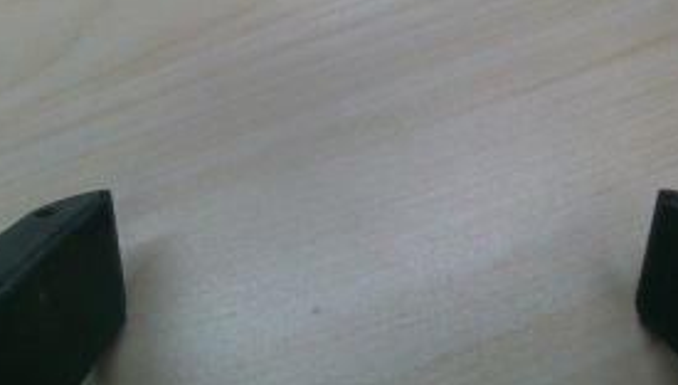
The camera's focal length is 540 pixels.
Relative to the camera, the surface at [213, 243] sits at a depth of 4.8 in.
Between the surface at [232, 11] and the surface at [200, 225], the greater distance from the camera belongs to the surface at [232, 11].
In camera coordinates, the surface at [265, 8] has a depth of 5.7 in.
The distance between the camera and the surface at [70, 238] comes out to 3.0 in.
